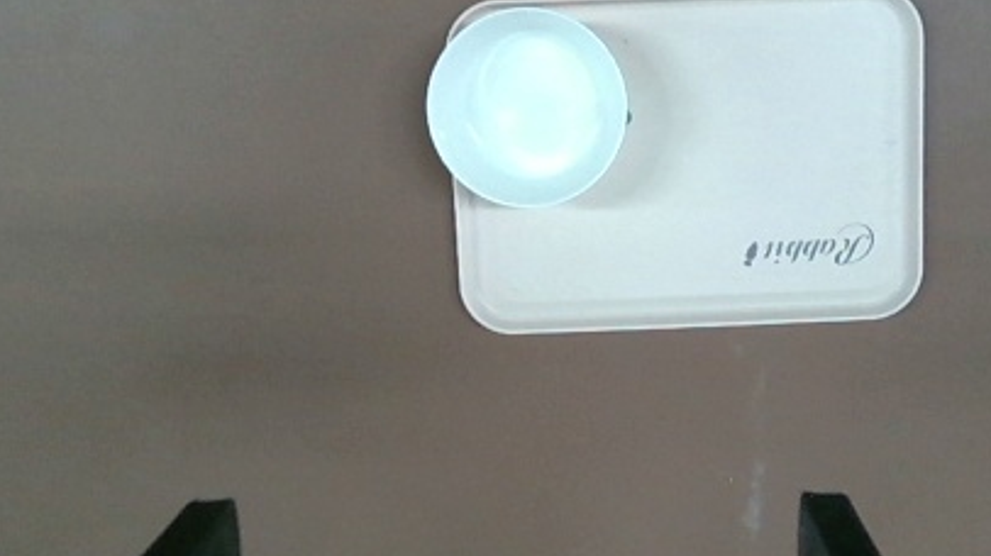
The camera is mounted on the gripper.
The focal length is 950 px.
1. Is my end effector aligned on the white bowl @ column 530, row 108 inside 1 inch? Yes or no?
No
2. Along the gripper's forward direction, how far do the fingertips have left to the white bowl?
17.3 inches
